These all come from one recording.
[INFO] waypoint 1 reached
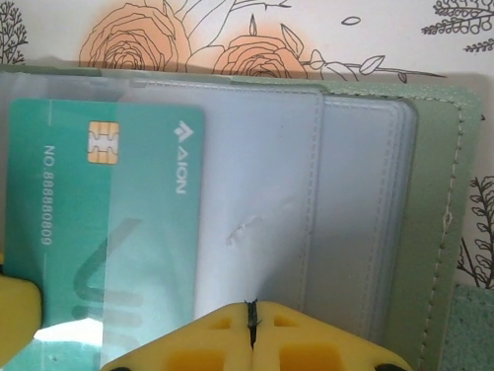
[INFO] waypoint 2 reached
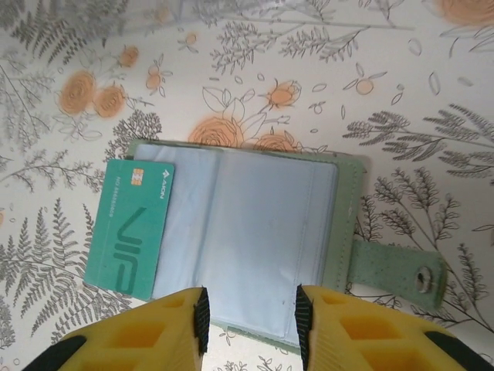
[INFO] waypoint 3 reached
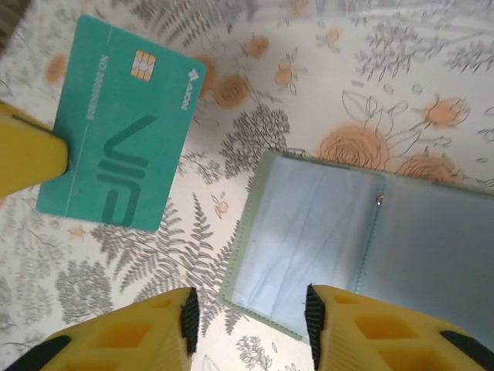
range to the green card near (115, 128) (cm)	12.9
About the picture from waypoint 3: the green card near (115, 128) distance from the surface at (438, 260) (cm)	16.4
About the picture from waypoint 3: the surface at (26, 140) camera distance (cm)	10.7
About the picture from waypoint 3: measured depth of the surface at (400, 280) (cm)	15.1
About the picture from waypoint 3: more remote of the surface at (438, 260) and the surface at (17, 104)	surface at (17, 104)
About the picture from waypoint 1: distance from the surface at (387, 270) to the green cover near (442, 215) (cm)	1.7
